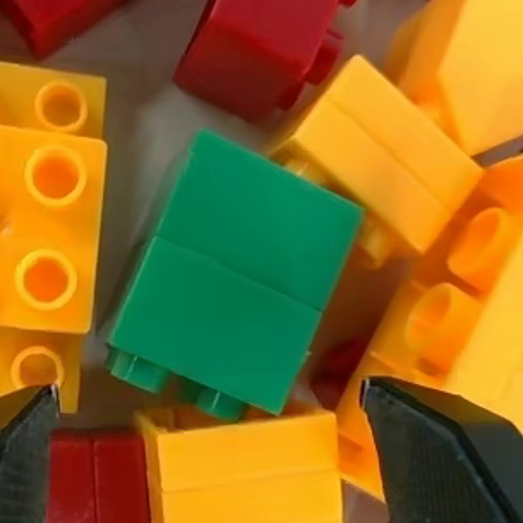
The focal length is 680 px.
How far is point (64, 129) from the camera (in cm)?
11.2
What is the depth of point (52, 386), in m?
0.104
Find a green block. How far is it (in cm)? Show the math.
Location: (201, 323)
Opposite edges: (125, 302), (296, 371)
Size in the image = √((296 − 125)² + (371 − 302)²) = 184 px
Physical size ≈ 3.1 cm
Distance = focal length × physical size ÷ size in the image = 680 × 3.1 ÷ 184 = 11.5 cm
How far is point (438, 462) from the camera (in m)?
0.077
